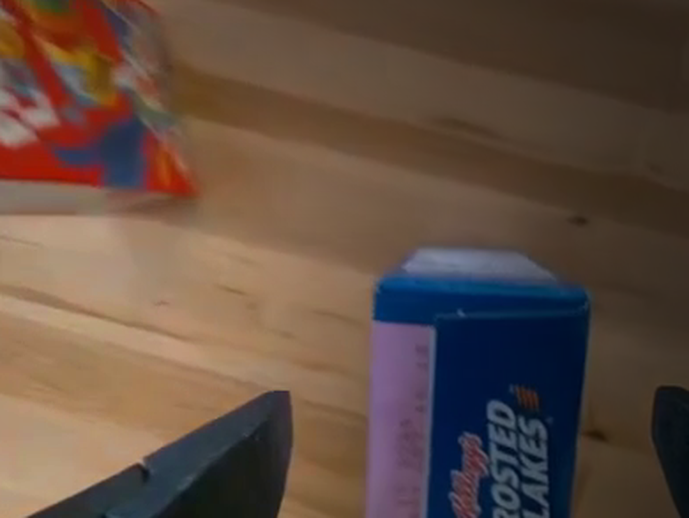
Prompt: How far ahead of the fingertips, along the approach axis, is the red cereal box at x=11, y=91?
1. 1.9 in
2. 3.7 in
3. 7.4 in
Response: 1

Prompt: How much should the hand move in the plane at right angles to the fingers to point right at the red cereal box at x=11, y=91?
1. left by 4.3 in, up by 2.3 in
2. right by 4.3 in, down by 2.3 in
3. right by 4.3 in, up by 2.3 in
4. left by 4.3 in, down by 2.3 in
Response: 1

